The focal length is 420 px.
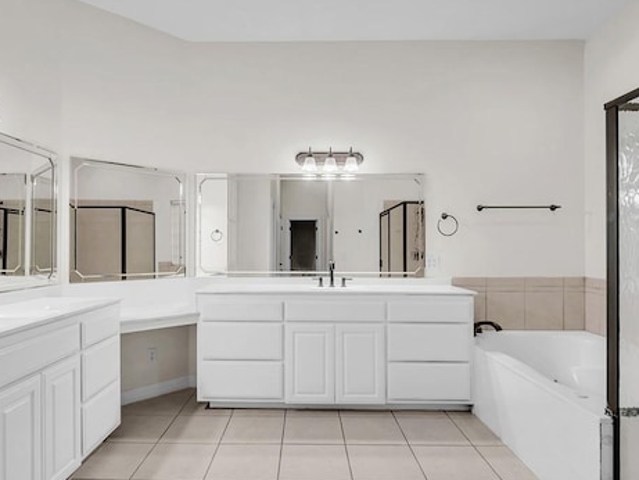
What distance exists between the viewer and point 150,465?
2.13m

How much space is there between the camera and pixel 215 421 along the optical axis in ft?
8.95

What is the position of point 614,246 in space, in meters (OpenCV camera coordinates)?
(1.16, 0.03, 1.73)

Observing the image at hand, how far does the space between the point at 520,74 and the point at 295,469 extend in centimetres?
337

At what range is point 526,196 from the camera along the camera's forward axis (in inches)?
139

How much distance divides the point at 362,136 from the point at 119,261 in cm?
214

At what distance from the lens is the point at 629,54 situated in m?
3.07

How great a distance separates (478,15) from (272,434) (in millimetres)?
3221

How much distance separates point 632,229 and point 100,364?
2.55 metres

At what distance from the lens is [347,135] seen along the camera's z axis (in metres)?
3.50

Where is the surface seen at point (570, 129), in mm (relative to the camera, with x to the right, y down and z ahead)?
(1997, -876, 3545)

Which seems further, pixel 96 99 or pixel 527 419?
pixel 96 99

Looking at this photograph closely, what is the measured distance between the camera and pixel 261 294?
2.92 metres

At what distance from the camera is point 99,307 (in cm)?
219

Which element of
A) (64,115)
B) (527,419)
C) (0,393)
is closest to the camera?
(0,393)

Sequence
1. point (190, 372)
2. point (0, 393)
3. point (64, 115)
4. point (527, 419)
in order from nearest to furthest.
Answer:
point (0, 393)
point (527, 419)
point (64, 115)
point (190, 372)

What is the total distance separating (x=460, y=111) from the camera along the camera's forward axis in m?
3.52

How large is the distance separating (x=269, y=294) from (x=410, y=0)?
2222 mm

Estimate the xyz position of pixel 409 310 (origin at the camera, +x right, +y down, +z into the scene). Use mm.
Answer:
(621, 492, 2955)

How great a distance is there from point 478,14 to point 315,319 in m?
2.47

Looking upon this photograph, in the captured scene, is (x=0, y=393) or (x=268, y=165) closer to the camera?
(x=0, y=393)

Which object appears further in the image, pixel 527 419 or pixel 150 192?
pixel 150 192

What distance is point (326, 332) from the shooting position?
2922mm
